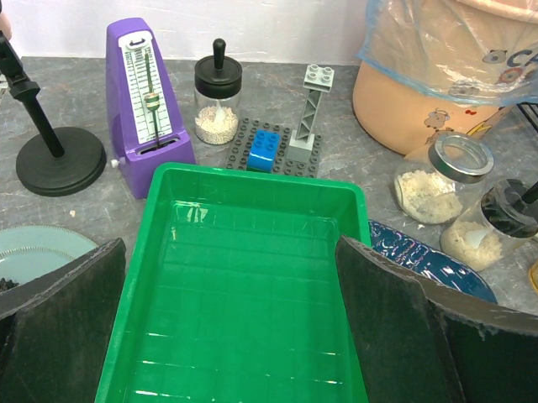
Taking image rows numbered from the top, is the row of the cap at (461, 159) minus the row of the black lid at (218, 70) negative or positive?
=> positive
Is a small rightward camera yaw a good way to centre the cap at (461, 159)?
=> yes
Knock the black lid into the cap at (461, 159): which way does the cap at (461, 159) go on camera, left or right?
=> right
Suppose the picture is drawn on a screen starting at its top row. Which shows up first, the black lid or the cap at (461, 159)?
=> the black lid
